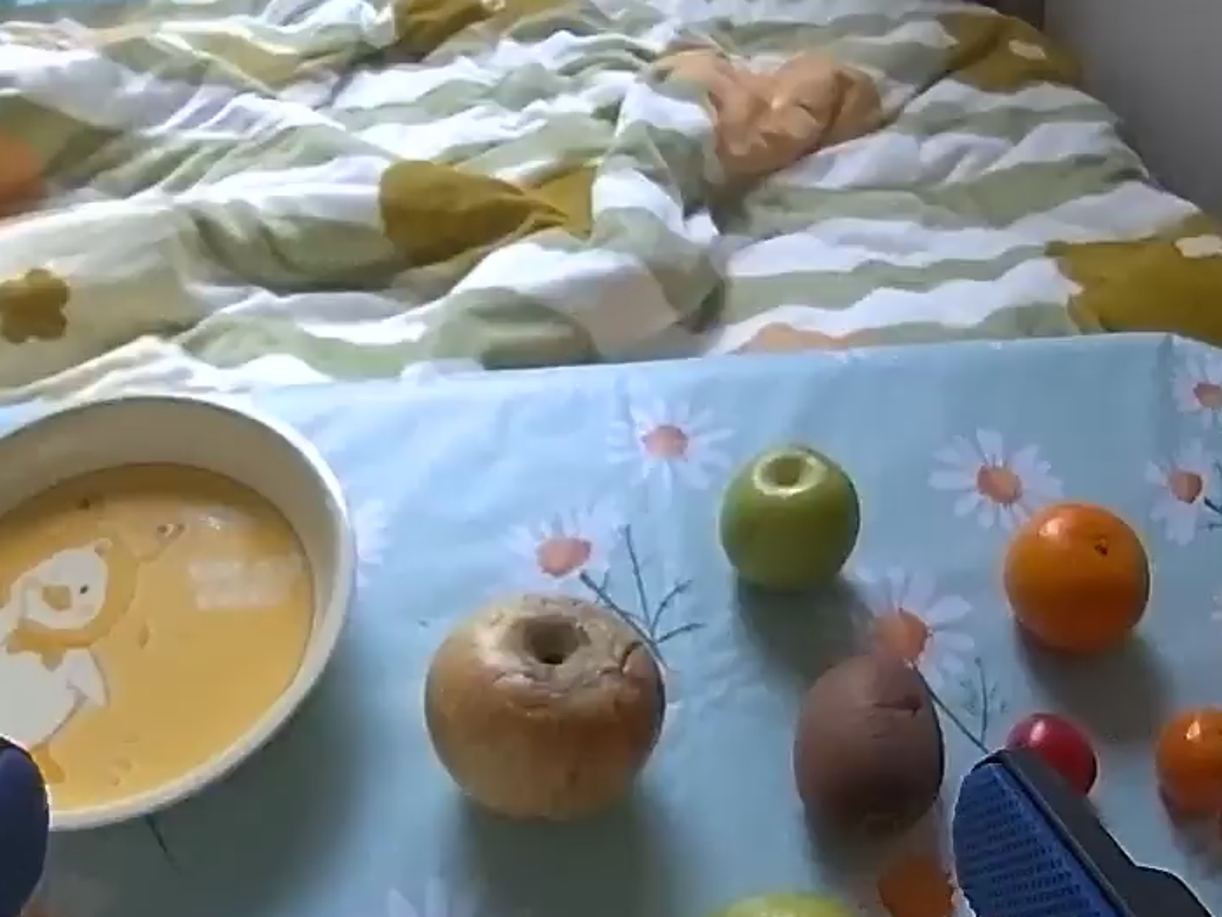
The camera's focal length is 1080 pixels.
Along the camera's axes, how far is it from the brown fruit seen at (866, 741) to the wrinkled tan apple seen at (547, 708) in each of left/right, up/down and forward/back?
Left by 100 millimetres, then up by 18 millimetres, then back by 15 millimetres
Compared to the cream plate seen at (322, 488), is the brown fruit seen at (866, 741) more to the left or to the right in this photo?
Right
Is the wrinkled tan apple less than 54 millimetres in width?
No
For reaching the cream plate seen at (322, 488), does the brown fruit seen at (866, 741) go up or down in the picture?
Up
